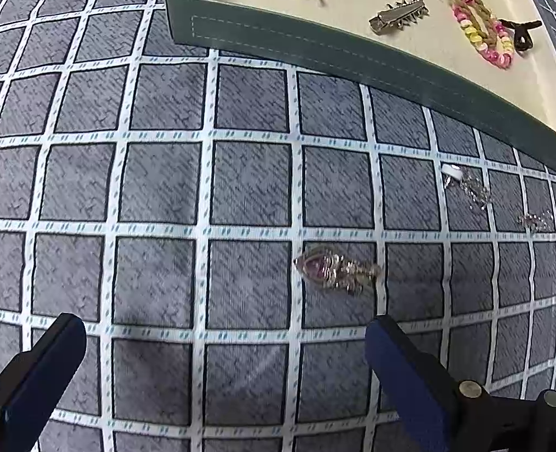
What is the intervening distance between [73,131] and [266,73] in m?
0.10

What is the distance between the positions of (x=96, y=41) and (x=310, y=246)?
0.15m

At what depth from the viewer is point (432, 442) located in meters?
0.07

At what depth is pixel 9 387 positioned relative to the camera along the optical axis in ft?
0.18

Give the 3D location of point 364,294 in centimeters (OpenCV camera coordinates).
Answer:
(3.8, 3.0, 14.3)

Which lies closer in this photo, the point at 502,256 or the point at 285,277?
the point at 285,277

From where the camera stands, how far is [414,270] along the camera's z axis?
0.15 meters

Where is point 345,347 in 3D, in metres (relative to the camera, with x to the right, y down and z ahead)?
(0.030, 0.052, 0.138)

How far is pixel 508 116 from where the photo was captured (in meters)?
0.15

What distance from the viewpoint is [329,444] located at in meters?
0.13

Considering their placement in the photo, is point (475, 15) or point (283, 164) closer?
point (283, 164)

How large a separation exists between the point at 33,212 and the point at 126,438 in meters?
0.11

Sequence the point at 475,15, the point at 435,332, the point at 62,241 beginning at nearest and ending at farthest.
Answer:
the point at 62,241 → the point at 435,332 → the point at 475,15

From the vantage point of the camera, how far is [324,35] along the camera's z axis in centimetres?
13.3

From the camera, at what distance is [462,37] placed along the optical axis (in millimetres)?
190

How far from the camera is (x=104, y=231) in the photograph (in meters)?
0.13

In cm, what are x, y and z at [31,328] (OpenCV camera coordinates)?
(-10.4, 4.6, 11.3)

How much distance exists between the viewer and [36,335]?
113 millimetres

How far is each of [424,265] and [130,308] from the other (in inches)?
5.24

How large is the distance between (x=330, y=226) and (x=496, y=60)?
190 mm

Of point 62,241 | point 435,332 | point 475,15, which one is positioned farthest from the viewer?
point 475,15

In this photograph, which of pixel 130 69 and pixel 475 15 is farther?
pixel 475 15

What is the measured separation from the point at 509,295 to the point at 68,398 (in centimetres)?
23.2
